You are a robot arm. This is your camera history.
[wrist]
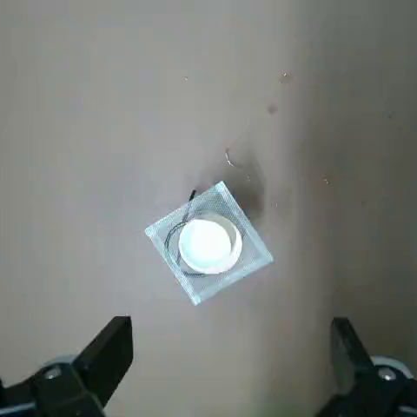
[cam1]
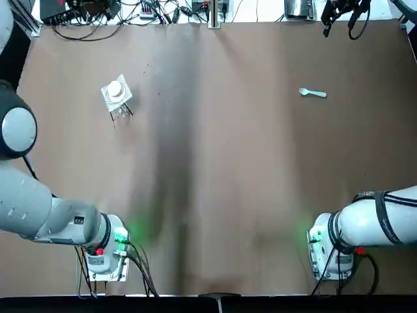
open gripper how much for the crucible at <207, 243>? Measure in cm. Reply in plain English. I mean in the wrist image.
Width-wise, the crucible at <207, 243> comes in at 8.0 cm.
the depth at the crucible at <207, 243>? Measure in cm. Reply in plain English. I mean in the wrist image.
The crucible at <207, 243> has a depth from the camera of 43.0 cm.
